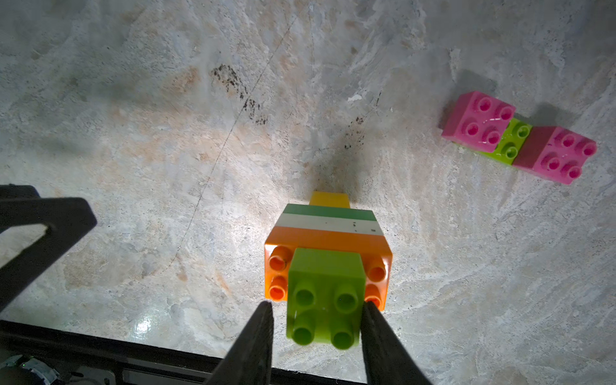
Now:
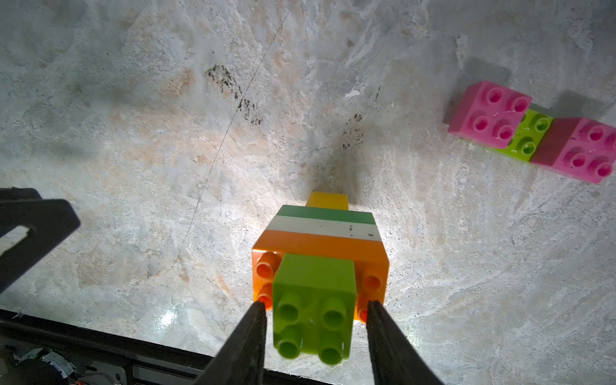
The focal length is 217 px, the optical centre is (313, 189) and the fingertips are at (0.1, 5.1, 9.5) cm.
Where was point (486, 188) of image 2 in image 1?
[473, 188]
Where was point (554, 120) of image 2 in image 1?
[533, 128]
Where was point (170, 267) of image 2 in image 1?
[167, 266]
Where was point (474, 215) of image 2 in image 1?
[463, 213]
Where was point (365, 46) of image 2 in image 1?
[368, 54]
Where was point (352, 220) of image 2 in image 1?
[354, 217]
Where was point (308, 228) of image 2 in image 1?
[314, 224]
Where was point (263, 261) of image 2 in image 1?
[276, 254]
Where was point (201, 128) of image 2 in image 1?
[205, 126]
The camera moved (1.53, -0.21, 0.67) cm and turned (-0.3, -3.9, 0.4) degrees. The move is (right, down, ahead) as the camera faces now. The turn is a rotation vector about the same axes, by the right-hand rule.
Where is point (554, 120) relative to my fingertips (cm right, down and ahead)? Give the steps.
Match in image 1: (533, 128)
Lens distortion: small
With the camera's turn undone = (533, 128) rotated by (0.3, 3.9, -0.4) degrees = (565, 120)
Parallax in x = 565 − 554 = 11 px
Pixels from centre = 565 − 313 = 252 px
Depth = (focal length × move right − pixels from centre × move ahead) / parallax = (217 × 1.53 − 252 × 0.67) / 11 = (332.01 − 168.84) / 11 = 163.17 / 11 = 14.8 cm
Right of the camera ≈ 16.5 cm
Down from the camera ≈ -4.4 cm
Offset = (right, down, depth) − fingertips = (16.5, -4.4, 14.8) − (0.1, 5.1, 9.5) = (16.4, -9.5, 5.3) cm
Between the fingers? no
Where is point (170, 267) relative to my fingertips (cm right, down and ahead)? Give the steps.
Match in image 1: (167, 266)
Lens distortion: small
With the camera's turn undone = (167, 266) rotated by (0.3, 3.9, -0.4) degrees = (188, 262)
Parallax in x = 188 − 170 = 18 px
Pixels from centre = 188 − 313 = -125 px
Depth = (focal length × move right − pixels from centre × move ahead) / parallax = (217 × 1.53 − (-125) × 0.67) / 18 = (332.01 − (-83.75)) / 18 = 415.76 / 18 = 23.1 cm
Right of the camera ≈ -15.2 cm
Down from the camera ≈ 7.7 cm
Offset = (right, down, depth) − fingertips = (-15.2, 7.7, 23.1) − (0.1, 5.1, 9.5) = (-15.3, 2.6, 13.6) cm
Between the fingers? no
